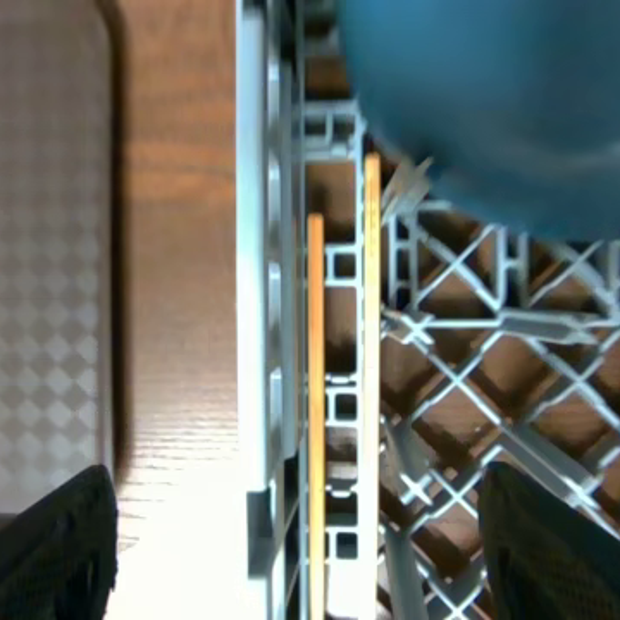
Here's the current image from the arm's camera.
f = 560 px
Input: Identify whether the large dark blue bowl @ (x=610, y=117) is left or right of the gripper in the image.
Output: right
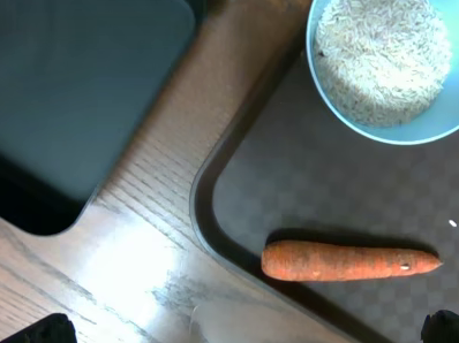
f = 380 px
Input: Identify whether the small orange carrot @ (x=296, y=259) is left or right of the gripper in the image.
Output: right
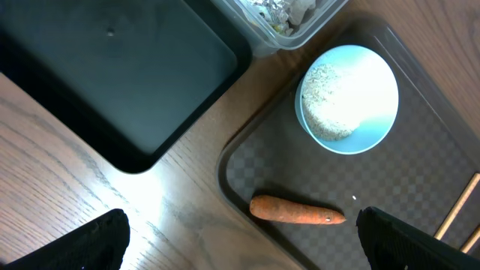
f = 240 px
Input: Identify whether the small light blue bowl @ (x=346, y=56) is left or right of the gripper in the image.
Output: right
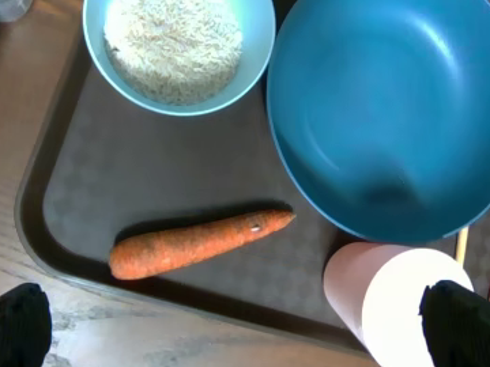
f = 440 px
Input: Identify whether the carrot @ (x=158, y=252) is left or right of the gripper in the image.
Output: left
